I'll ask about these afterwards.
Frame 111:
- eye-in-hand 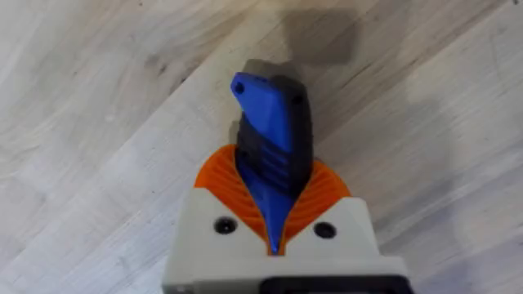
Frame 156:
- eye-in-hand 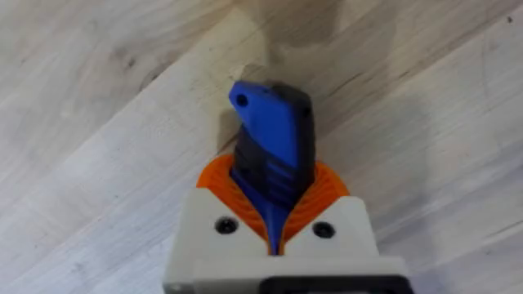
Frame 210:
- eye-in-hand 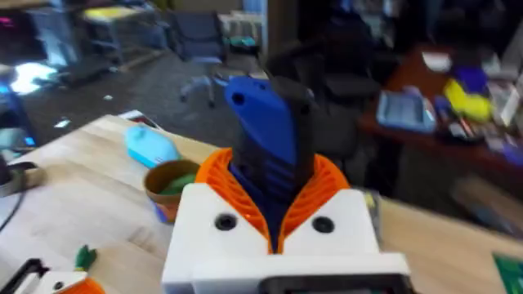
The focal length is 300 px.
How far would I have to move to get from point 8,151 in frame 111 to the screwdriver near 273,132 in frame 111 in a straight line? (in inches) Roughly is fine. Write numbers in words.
nine inches
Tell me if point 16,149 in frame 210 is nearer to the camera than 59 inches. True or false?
true
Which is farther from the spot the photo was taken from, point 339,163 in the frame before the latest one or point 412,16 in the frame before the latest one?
point 339,163 in the frame before the latest one
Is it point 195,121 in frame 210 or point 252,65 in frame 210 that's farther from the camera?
point 252,65 in frame 210
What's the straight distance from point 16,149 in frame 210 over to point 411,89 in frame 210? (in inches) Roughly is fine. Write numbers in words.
seventy-two inches
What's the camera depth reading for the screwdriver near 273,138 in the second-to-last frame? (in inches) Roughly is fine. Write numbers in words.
six inches
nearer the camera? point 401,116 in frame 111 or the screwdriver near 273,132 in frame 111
the screwdriver near 273,132 in frame 111
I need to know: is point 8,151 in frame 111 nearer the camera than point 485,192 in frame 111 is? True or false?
false
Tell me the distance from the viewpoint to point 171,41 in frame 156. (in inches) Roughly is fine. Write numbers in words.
seven inches
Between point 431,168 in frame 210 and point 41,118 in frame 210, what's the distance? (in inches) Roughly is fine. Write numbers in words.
one hundred forty-one inches
